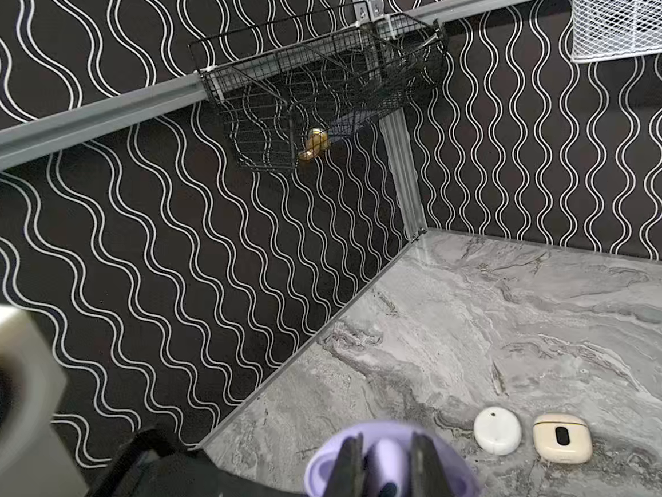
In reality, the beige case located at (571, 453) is 53 mm wide.
